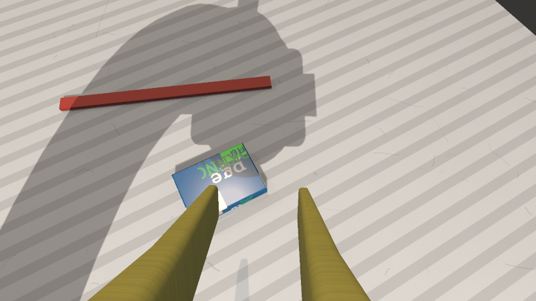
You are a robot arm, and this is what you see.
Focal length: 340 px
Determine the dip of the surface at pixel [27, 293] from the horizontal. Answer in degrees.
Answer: 0
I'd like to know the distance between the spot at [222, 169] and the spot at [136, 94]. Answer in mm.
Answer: 94
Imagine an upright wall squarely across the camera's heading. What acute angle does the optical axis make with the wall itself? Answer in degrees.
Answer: 25
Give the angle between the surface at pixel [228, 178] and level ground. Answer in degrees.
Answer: 0
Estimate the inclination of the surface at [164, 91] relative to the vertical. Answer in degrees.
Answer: 90
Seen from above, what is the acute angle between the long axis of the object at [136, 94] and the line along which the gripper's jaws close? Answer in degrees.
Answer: 10
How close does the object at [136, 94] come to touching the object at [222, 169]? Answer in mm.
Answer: 48
